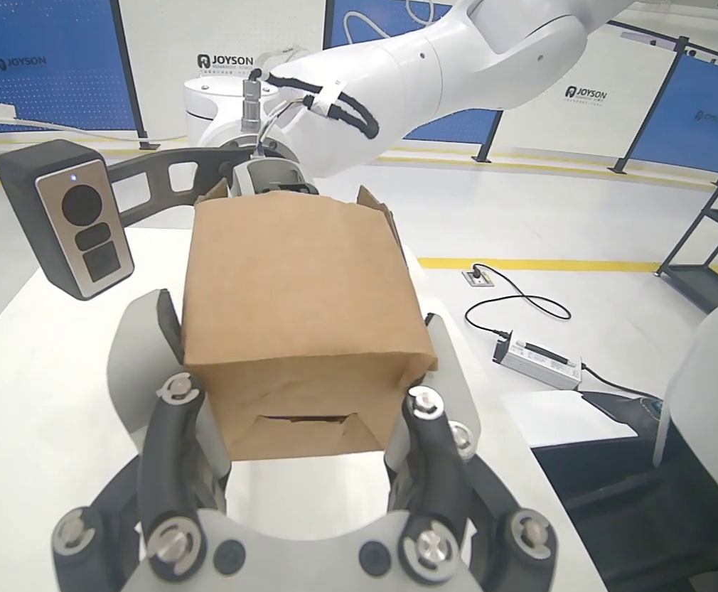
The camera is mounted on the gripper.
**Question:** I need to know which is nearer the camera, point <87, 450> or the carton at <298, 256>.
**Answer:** The carton at <298, 256> is nearer the lens.

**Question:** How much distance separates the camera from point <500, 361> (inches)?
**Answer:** 51.5 inches or so.

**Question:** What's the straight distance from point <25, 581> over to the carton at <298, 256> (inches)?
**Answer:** Looks like 11.8 inches.

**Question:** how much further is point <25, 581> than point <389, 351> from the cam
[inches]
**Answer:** Just about 2.8 inches.

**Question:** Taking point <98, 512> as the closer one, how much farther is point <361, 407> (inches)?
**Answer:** I'd say 2.2 inches.

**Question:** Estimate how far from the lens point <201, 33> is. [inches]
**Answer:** Point <201, 33> sits about 88.8 inches away.

